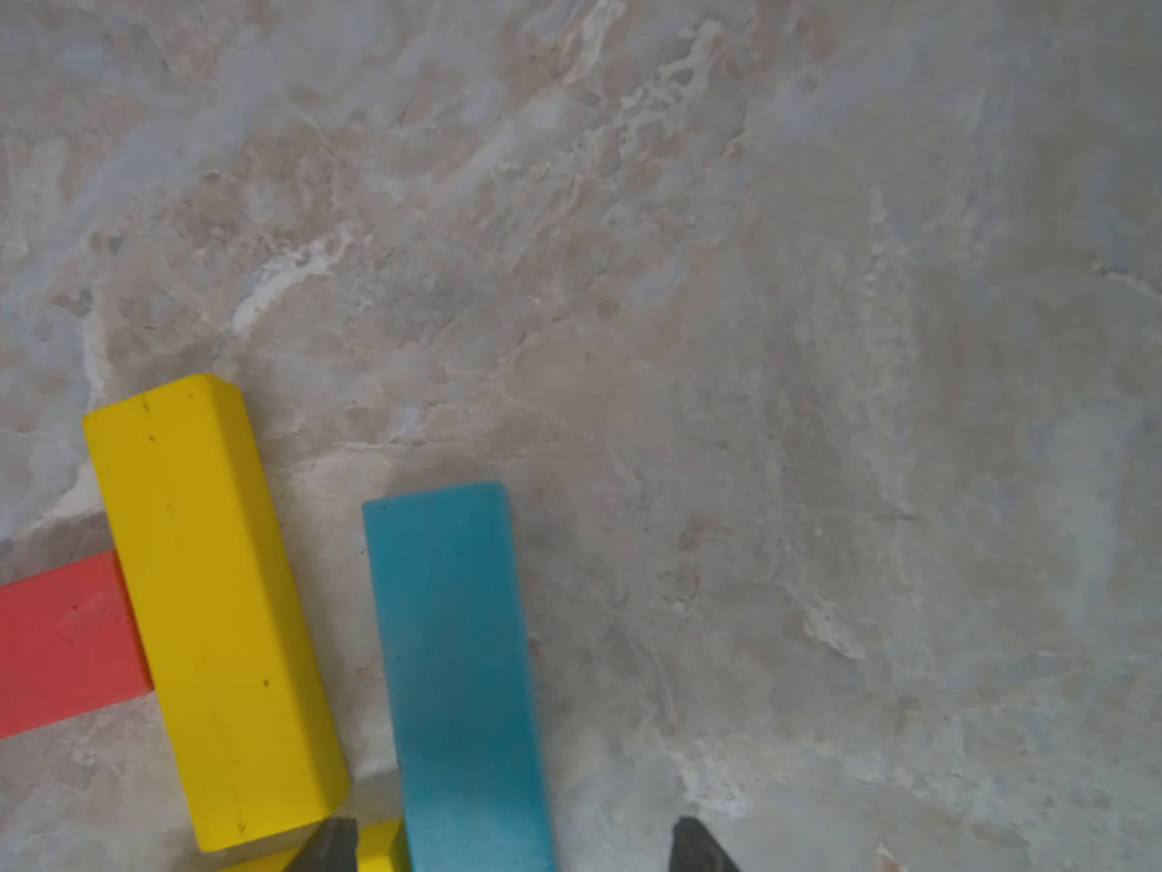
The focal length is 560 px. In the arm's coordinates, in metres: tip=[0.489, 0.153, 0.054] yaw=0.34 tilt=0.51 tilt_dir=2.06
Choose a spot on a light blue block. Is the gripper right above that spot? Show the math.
Light blue block: pixel (438, 537)
Going straight down, the gripper lands at: (518, 788)
Offset right in the image ≈ -0.017 m
Offset up in the image ≈ 0.048 m
Image right, in the arm's axes = (cos(yaw), sin(yaw)) = (cos(0.34), sin(0.34)) = (0.943, 0.333)
Image up, in the arm's axes = (-sin(yaw), cos(yaw)) = (-0.333, 0.943)
Move = offset right × image right + offset up × image up = -0.017 × (0.943, 0.333) + 0.048 × (-0.333, 0.943) = (-0.032, 0.040) m
Goal = tip + move = (0.489, 0.153) + (-0.032, 0.040) = (0.457, 0.193) m
Length of the move = √((-0.032)² + 0.040²) = 0.051 m
Lined up (within 0.02 m)? 0.051 ≥ 0.02, so no
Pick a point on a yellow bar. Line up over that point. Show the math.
Yellow bar: pixel (208, 579)
Going straight down, the gripper lands at: (518, 788)
Offset right in the image ≈ -0.067 m
Offset up in the image ≈ 0.039 m
Image right, in the arm's axes = (cos(yaw), sin(yaw)) = (cos(0.34), sin(0.34)) = (0.943, 0.333)
Image up, in the arm's axes = (-sin(yaw), cos(yaw)) = (-0.333, 0.943)
Move = offset right × image right + offset up × image up = -0.067 × (0.943, 0.333) + 0.039 × (-0.333, 0.943) = (-0.076, 0.014) m
Goal = tip + move = (0.489, 0.153) + (-0.076, 0.014) = (0.413, 0.167) m
Length of the move = √((-0.076)² + 0.014²) = 0.077 m
Lined up before the move (within 0.02 m)? 0.077 ≥ 0.02, so no
